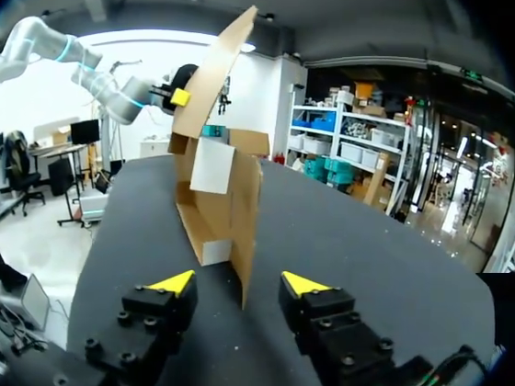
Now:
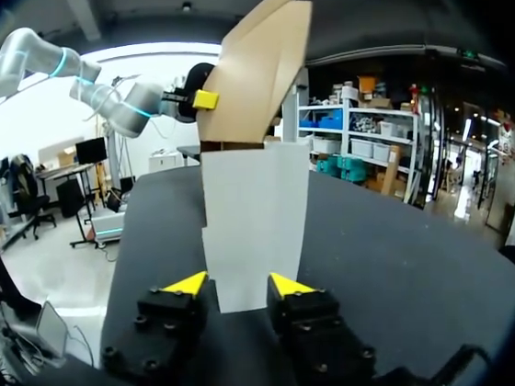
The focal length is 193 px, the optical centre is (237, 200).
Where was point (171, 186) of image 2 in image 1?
[154, 171]
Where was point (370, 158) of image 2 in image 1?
[358, 163]
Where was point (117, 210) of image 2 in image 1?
[104, 191]
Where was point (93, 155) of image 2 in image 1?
[86, 137]
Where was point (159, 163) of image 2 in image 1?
[150, 148]
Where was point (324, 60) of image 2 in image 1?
[323, 62]
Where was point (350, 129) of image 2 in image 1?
[342, 132]
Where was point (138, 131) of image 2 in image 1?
[130, 120]
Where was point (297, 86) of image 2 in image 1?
[294, 85]
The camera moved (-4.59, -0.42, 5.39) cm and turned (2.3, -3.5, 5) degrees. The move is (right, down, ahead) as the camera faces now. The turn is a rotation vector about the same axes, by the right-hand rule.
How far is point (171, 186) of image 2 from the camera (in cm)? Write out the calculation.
Match in image 1: (154, 171)
Lens distortion: too large to triangulate
Depth by eye: about 54.9 cm
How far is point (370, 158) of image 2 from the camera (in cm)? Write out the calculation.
Match in image 1: (358, 163)
Lens distortion: too large to triangulate
Depth by eye: about 217.1 cm
